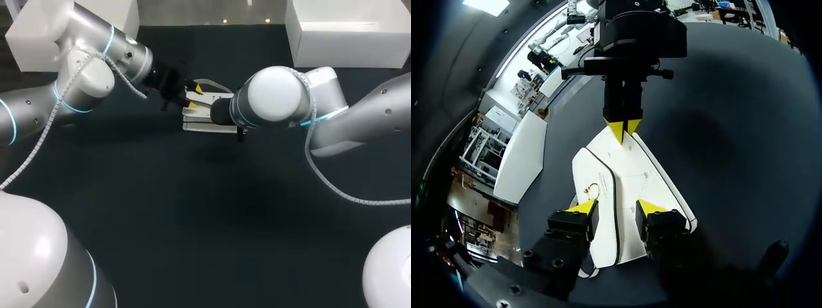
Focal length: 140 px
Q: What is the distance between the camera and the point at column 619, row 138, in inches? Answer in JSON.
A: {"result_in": 7.6}
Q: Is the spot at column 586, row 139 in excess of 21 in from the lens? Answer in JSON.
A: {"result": false}
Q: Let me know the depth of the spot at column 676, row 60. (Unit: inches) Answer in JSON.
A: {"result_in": 11.9}
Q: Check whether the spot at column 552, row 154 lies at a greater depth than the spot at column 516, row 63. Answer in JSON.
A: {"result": false}
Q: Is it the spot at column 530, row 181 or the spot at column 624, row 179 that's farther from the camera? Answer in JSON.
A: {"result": "spot at column 530, row 181"}
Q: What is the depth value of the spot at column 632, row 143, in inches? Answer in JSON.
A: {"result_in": 7.3}
